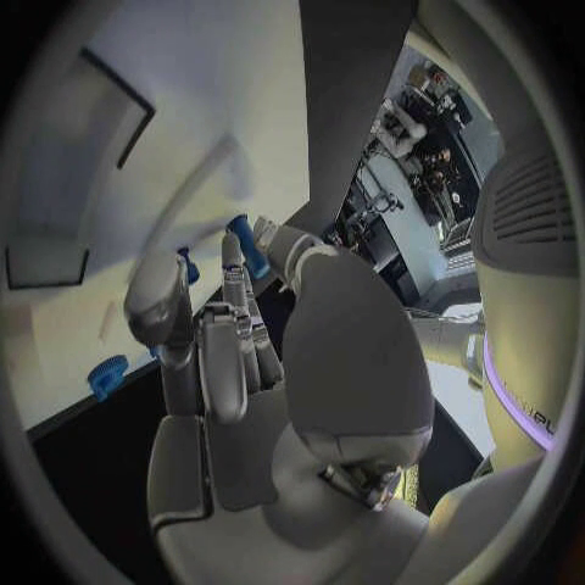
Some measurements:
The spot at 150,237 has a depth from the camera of 0.076 m.
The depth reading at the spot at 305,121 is 0.094 m.
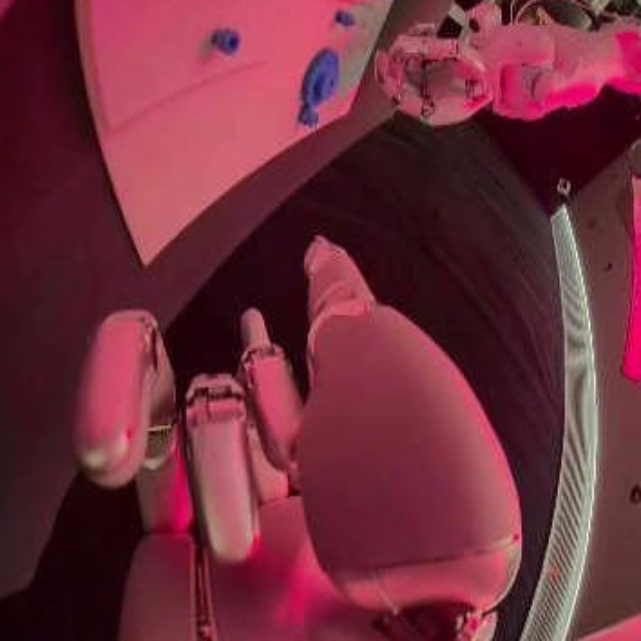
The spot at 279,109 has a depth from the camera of 0.235 m.
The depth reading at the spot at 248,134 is 0.221 m.
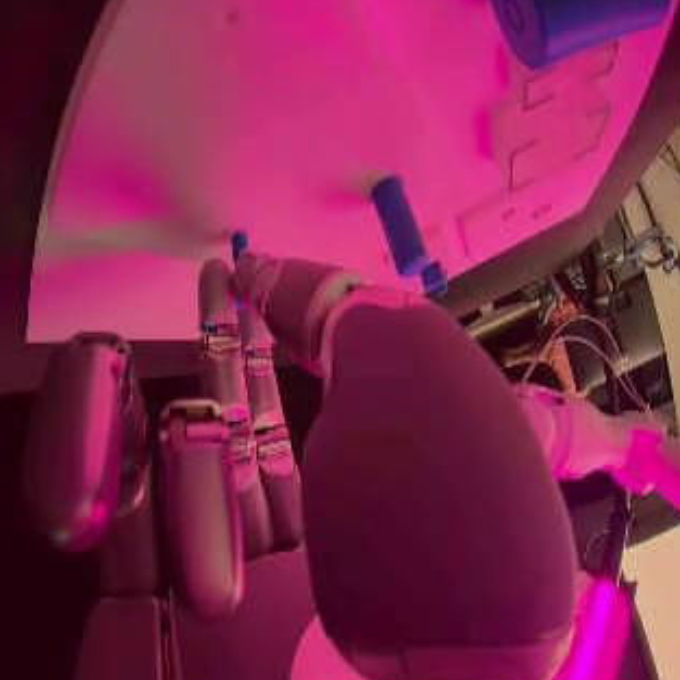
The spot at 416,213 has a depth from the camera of 0.194 m.
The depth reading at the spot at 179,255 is 0.133 m.
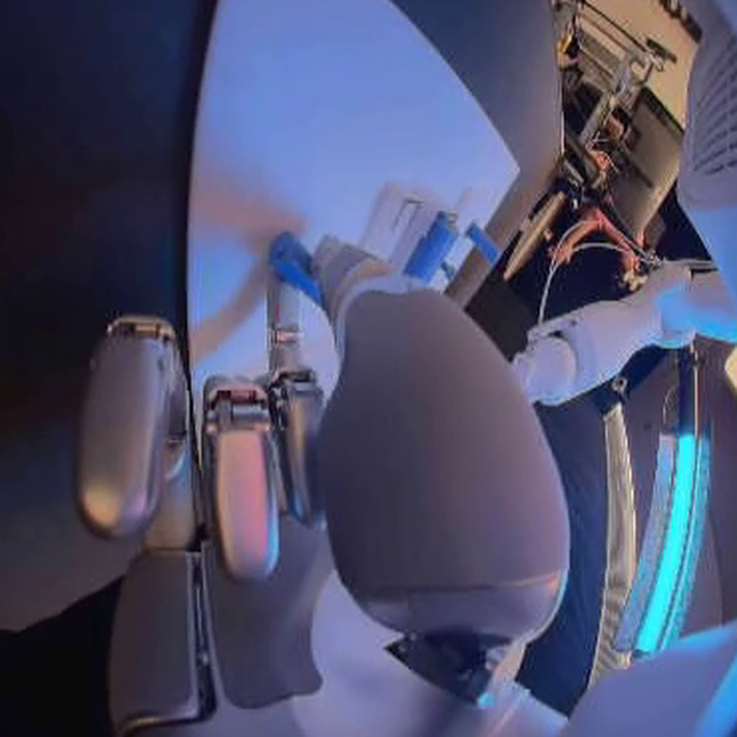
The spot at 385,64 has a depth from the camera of 0.084 m.
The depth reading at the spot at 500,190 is 0.298 m.
